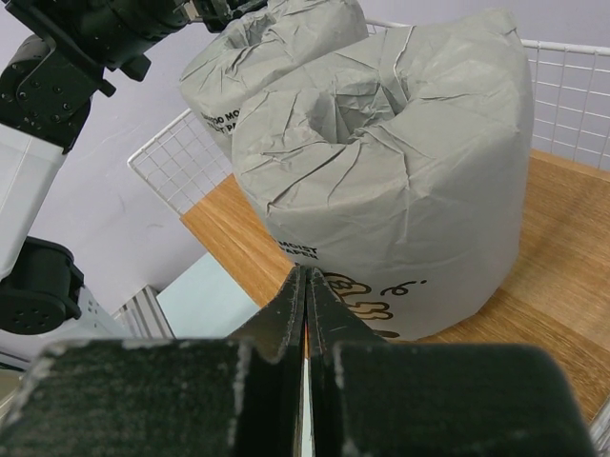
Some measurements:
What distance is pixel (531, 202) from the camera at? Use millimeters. 214 mm
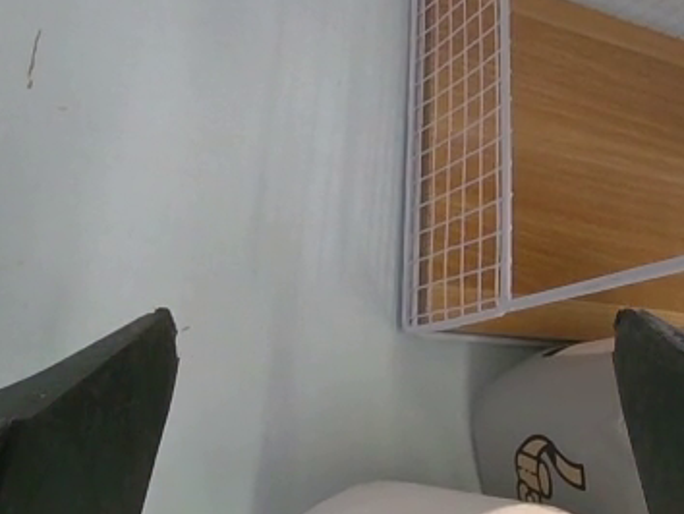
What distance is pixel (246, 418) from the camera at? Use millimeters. 316 mm
